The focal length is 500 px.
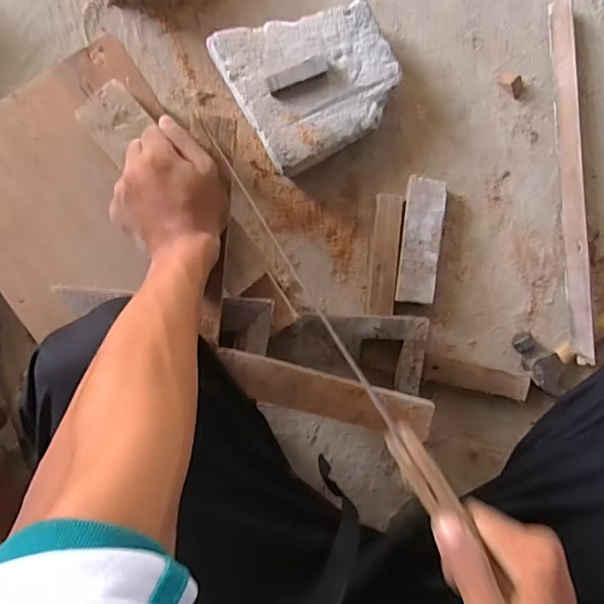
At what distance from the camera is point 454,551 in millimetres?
285

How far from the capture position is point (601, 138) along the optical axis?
28.28 inches

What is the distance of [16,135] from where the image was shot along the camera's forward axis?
0.466m

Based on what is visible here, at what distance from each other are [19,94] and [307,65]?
0.318 m

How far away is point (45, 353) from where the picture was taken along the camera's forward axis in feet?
1.194

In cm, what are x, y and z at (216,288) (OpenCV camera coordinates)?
(-7.6, -1.2, 44.1)

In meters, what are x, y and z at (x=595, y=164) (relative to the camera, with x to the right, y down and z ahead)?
(0.429, -0.200, 0.727)

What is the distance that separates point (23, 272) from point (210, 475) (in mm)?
277

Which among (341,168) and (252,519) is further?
(341,168)

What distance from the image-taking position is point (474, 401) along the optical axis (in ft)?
2.375

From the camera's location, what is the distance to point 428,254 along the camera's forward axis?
686mm

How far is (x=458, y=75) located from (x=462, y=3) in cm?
10.0

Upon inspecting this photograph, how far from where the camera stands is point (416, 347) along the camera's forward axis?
27.00 inches

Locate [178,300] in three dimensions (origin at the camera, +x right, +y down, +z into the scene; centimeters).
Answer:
(-7.7, -0.1, 31.2)

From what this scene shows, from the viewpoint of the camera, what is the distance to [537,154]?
0.715m

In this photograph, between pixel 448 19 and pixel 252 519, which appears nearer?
pixel 252 519

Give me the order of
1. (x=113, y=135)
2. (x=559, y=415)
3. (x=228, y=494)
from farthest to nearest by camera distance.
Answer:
(x=559, y=415)
(x=113, y=135)
(x=228, y=494)

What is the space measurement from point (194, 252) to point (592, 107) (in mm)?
653

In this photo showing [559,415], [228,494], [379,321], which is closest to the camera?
[228,494]

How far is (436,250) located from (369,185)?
13.2cm

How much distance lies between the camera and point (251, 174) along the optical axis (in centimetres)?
69.6

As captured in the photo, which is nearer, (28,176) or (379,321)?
(28,176)

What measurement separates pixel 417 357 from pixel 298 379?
288 millimetres
